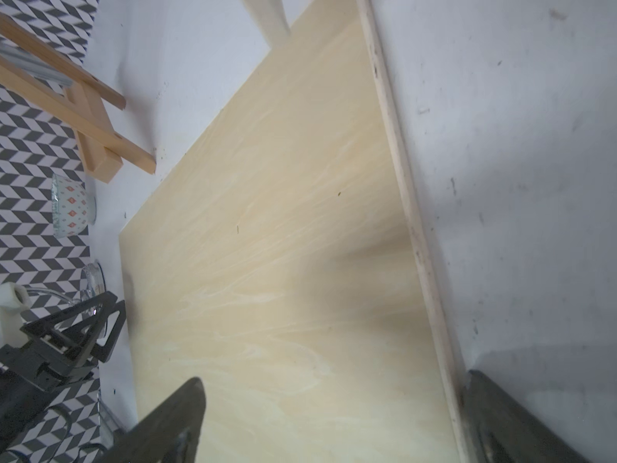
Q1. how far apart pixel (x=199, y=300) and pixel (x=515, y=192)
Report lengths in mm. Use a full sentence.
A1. distance from pixel (x=199, y=300) to pixel (x=515, y=192) is roughly 219 mm

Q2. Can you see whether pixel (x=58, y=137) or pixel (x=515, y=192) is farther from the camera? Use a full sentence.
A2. Of pixel (x=58, y=137) and pixel (x=515, y=192), the one with the larger depth is pixel (x=58, y=137).

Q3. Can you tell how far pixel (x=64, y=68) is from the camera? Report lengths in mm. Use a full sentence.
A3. The range from the camera to pixel (x=64, y=68) is 293 mm.

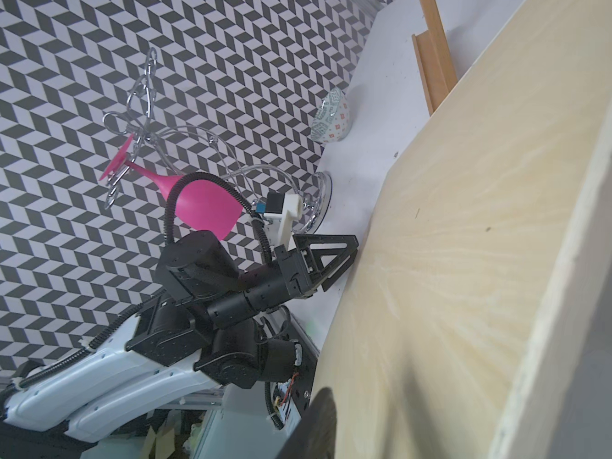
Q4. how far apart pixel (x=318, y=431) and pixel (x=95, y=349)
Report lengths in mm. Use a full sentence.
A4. distance from pixel (x=318, y=431) to pixel (x=95, y=349) is roughly 430 mm

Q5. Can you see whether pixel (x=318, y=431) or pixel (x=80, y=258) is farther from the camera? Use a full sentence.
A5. Of pixel (x=318, y=431) and pixel (x=80, y=258), the one with the larger depth is pixel (x=80, y=258).

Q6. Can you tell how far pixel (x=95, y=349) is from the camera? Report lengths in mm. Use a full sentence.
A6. The range from the camera to pixel (x=95, y=349) is 422 mm.

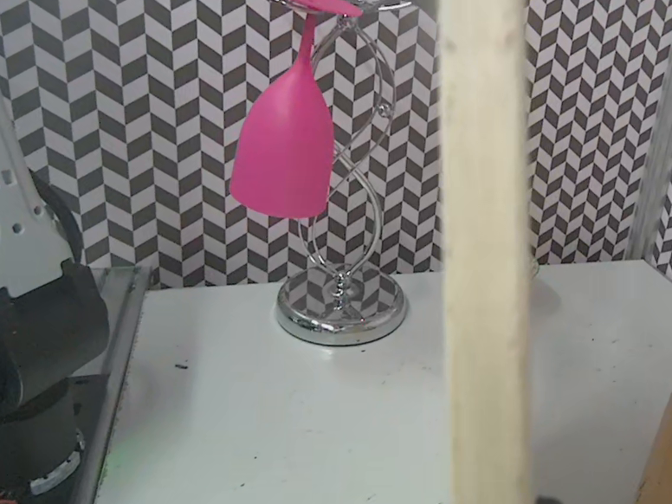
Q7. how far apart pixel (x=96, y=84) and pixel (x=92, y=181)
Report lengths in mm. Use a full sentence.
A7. distance from pixel (x=96, y=84) to pixel (x=92, y=181) is roughly 102 mm

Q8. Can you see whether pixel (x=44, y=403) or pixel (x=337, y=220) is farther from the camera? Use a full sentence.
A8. Of pixel (x=44, y=403) and pixel (x=337, y=220), the one with the larger depth is pixel (x=337, y=220).

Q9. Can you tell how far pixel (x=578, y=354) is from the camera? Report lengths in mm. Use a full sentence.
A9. The range from the camera to pixel (x=578, y=354) is 646 mm.

